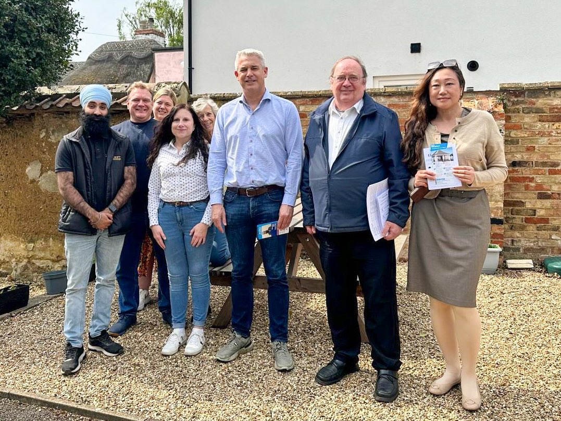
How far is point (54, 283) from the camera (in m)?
5.422
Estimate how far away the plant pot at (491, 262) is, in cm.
560.2
